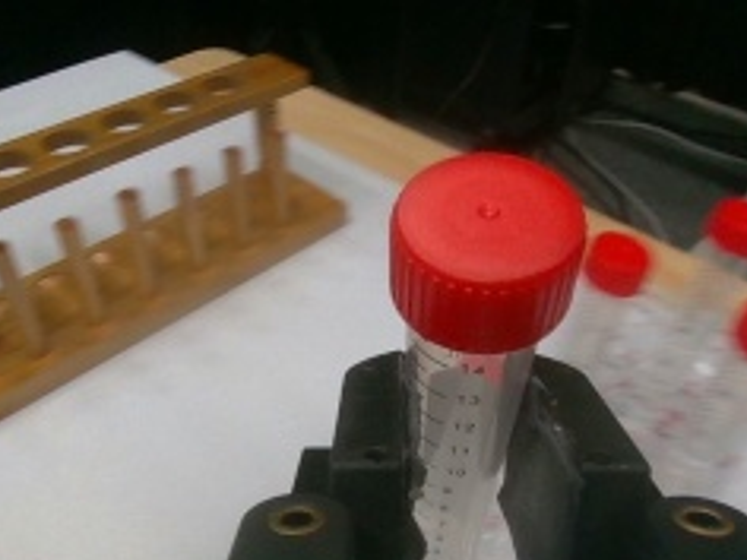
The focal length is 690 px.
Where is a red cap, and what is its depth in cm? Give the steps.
Pixel: (489, 210)
Edge pixels: (487, 153), (487, 352)
Size in pixels = 352 - 153 = 199 px
True size ~ 1.8 cm
Distance from the camera = focal length * true size / size in pixels = 690 * 1.8 / 199 = 6.2 cm
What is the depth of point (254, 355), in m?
0.347
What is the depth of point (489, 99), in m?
1.568
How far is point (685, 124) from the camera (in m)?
1.898
